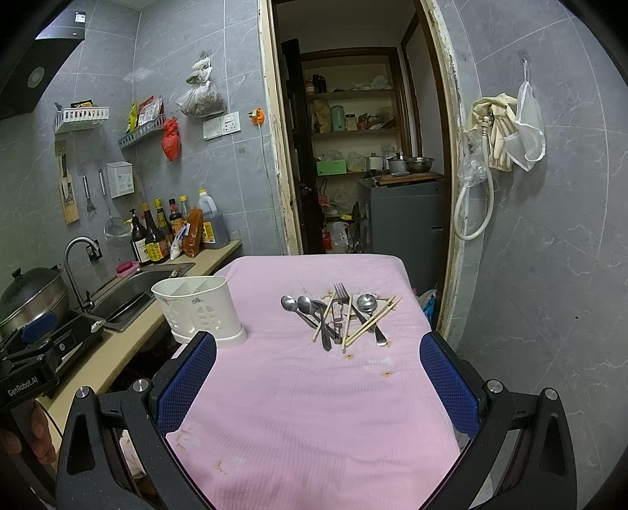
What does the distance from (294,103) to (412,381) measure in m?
1.807

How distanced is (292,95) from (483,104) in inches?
53.95

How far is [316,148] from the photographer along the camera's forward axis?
2060mm

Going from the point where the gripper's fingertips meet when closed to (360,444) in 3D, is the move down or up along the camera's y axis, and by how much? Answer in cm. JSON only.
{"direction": "down", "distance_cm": 18.3}

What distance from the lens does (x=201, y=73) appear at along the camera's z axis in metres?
0.649

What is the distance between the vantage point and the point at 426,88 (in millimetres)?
1213

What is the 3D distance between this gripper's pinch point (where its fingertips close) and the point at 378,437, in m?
0.221

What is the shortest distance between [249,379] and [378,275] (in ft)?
1.324

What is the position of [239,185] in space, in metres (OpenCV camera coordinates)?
(-0.318, -0.326, 0.929)

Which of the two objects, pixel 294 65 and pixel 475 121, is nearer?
pixel 475 121

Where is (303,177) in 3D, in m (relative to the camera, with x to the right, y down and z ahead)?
(-0.094, -0.640, 1.698)

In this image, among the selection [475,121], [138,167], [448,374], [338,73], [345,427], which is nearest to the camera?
[448,374]

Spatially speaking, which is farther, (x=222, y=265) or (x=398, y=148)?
(x=398, y=148)

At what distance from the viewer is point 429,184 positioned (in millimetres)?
1183

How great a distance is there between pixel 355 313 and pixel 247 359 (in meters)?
0.233

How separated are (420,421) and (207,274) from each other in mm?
745

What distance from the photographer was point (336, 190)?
2.135 meters

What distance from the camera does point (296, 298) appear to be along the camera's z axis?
571 mm

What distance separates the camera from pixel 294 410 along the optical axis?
0.290 m

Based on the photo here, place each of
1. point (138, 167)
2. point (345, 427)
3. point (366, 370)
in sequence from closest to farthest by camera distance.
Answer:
1. point (345, 427)
2. point (366, 370)
3. point (138, 167)

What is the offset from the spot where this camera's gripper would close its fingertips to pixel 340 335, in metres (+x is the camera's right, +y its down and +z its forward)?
(0.044, 0.093, 0.299)

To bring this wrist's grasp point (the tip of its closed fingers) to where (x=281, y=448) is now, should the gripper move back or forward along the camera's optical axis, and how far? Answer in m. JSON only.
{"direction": "forward", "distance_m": 0.102}

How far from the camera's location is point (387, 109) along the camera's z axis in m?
1.809

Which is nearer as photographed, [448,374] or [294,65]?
[448,374]

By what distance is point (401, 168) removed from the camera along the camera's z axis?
139.8 centimetres

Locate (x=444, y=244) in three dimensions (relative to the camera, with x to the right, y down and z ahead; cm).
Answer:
(61.3, -9.5, 103.8)

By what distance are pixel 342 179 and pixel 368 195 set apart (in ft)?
2.977
